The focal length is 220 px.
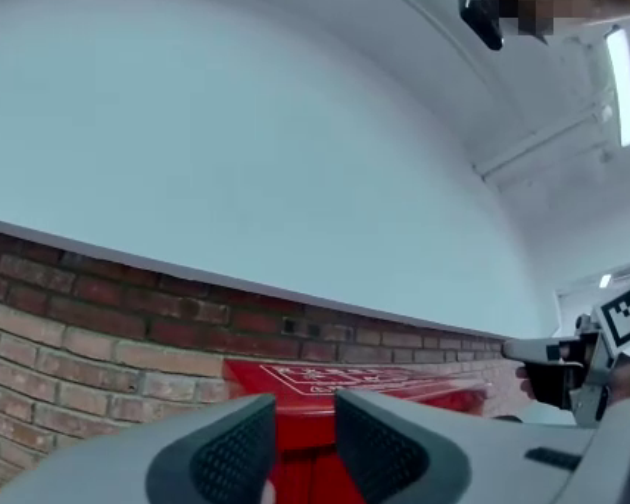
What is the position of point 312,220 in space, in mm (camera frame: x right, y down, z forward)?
(-5, -74, 521)

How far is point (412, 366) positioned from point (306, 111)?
960mm

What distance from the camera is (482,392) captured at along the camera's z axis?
23.2 cm

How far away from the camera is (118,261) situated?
12.22 inches

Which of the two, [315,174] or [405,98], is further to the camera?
[405,98]

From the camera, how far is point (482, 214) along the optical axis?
1346 millimetres

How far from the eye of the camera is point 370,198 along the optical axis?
67.3 cm

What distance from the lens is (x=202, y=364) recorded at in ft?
1.32

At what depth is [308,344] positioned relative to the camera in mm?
545

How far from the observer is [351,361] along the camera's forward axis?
594 mm

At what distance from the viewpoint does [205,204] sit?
40.0cm

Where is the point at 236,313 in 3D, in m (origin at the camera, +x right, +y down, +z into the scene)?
(-0.183, 0.140, 0.483)

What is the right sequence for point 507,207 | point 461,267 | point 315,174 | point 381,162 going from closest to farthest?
point 315,174 < point 381,162 < point 461,267 < point 507,207

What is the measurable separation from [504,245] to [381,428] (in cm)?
209.3

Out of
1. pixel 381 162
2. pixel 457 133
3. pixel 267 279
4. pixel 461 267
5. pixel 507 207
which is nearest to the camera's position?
pixel 267 279

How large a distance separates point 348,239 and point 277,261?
20.7 cm

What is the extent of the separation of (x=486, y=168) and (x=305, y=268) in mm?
2015

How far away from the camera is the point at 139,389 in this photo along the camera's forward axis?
0.32 meters

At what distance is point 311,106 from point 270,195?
0.43 metres

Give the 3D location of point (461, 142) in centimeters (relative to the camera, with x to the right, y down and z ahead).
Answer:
(133.2, -103.7, 177.6)

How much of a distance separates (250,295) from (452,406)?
0.46 metres

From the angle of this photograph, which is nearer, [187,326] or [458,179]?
[187,326]

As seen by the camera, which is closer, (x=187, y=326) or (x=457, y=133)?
(x=187, y=326)
